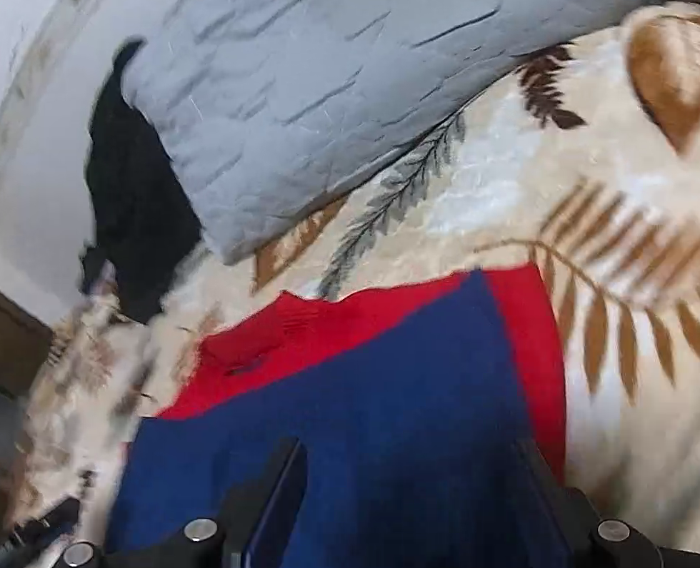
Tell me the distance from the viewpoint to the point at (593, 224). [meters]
0.220 m

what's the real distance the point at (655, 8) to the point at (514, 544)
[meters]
0.423 m

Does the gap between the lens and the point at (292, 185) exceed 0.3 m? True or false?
True

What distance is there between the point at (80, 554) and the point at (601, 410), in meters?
0.191 m

